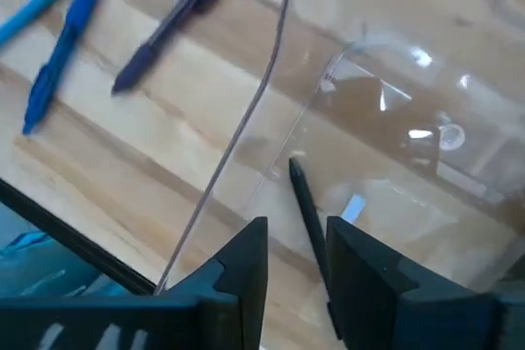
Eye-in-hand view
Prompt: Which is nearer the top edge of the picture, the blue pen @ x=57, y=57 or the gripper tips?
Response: the blue pen @ x=57, y=57

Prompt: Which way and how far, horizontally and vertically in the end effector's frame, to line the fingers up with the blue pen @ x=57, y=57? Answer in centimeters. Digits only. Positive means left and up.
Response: (16.6, 5.6)

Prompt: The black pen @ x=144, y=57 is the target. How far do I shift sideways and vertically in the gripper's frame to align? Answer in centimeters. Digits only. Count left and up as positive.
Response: (9.6, 5.6)

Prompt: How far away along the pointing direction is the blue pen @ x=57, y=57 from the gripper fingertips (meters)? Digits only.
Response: 0.147

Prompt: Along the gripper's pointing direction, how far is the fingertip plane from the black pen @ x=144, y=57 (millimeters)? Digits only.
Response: 131

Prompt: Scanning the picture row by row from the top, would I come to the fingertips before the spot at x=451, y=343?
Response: yes

